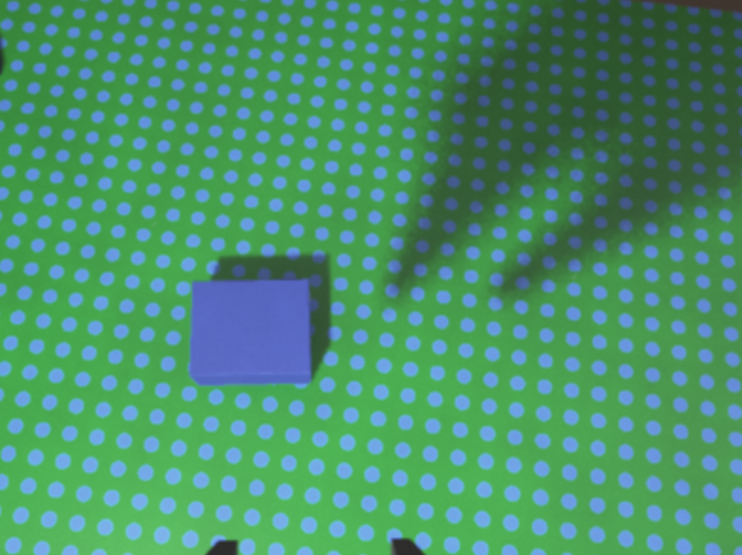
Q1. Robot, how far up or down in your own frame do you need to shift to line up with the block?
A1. up: 28 mm

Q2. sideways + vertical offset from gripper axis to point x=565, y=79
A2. right: 106 mm; up: 125 mm

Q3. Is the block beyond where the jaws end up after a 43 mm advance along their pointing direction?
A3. yes

